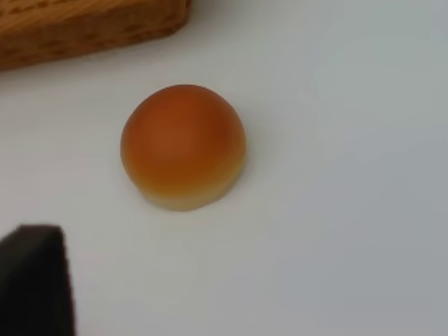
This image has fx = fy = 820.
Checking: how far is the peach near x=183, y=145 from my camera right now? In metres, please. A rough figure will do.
About 0.44 m.
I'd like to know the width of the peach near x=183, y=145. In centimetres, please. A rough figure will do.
Somewhere near 7 cm.
